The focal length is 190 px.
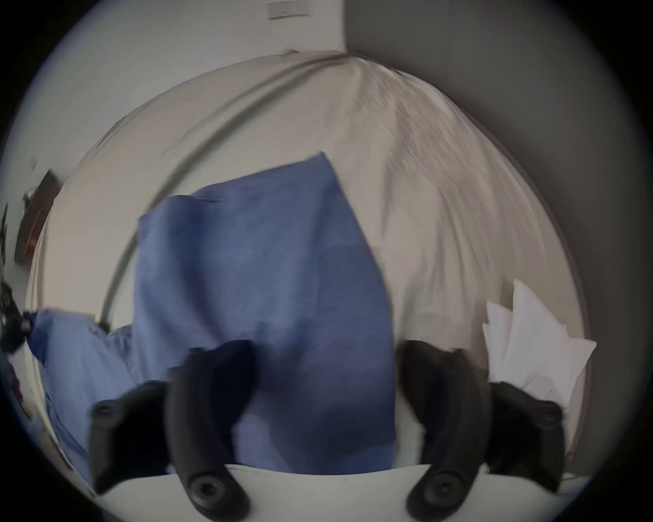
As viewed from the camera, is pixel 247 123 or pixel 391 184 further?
pixel 247 123

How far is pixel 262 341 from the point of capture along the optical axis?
10.0 centimetres

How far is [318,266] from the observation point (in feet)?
0.340

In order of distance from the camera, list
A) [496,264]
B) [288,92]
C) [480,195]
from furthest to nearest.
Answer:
1. [288,92]
2. [480,195]
3. [496,264]

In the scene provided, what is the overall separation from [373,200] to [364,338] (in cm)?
8.7

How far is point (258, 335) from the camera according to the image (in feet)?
0.330

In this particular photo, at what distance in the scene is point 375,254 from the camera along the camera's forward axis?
108 mm

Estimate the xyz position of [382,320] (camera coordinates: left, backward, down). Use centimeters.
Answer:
(-2.8, -9.2, 3.0)

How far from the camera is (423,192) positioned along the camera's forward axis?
12.9cm

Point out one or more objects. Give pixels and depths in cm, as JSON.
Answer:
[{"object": "blue sleeve", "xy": [268, 281], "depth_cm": 10.5}]

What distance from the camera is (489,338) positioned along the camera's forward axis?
0.080m

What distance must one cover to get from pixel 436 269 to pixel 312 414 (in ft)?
0.353

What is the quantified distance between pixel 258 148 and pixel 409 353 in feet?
0.647

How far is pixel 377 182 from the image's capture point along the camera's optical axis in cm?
13.2

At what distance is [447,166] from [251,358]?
0.219 metres

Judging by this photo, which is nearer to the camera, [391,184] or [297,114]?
[391,184]

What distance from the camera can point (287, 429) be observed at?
0.246 feet

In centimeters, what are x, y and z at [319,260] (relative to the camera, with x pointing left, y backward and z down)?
(0.4, -10.5, -0.1)
